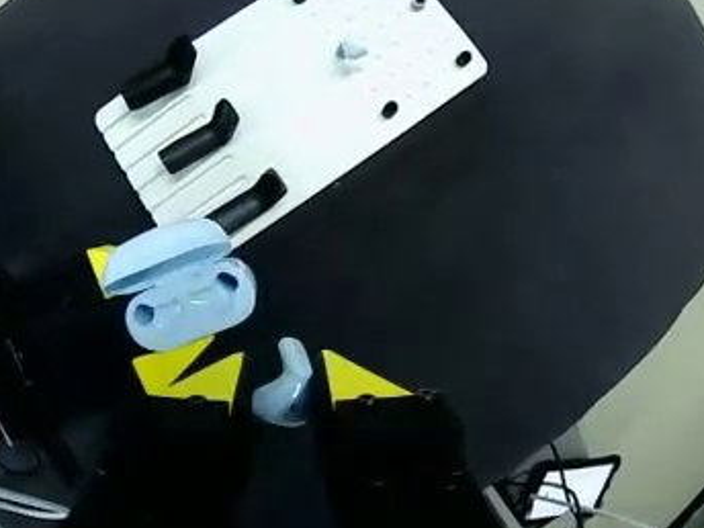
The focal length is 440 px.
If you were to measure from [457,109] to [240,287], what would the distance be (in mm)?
258

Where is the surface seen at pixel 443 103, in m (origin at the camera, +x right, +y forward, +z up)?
(0.075, 0.325, 0.126)

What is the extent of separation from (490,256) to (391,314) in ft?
0.305

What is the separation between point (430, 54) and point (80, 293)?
305 mm

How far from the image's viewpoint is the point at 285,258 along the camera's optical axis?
0.326 meters

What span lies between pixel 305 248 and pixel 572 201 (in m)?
0.237

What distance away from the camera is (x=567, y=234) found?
1.156ft

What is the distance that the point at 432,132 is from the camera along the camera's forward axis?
1.081 feet

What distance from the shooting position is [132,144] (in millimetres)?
299

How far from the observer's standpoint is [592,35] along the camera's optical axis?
340mm

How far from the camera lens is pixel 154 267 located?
0.445 ft

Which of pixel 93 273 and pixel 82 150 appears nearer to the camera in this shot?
pixel 93 273

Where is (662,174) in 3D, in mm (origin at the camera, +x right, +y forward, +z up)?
(329, 362, 77)

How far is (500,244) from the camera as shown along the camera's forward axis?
345 millimetres

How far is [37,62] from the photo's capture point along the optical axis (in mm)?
285

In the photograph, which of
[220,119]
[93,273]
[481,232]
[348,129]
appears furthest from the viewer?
[481,232]

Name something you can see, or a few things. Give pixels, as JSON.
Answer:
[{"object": "small pale blue earbud", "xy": [281, 381]}]

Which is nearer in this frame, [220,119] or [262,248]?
[220,119]
